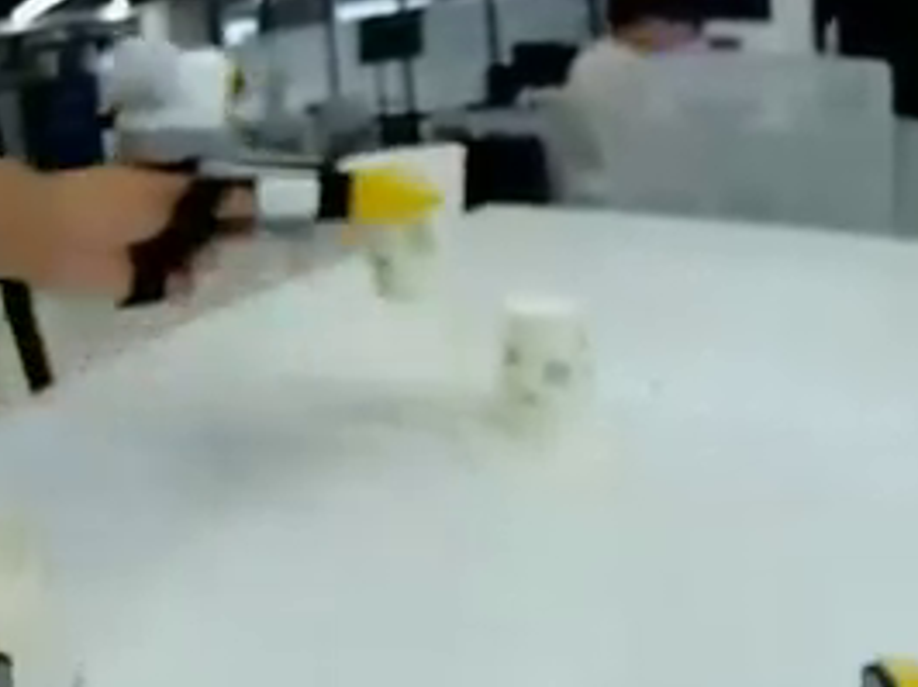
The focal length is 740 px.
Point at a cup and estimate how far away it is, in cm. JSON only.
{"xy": [547, 371], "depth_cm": 46.3}
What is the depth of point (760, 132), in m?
0.999
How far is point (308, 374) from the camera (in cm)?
62.1
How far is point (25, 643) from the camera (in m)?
0.195
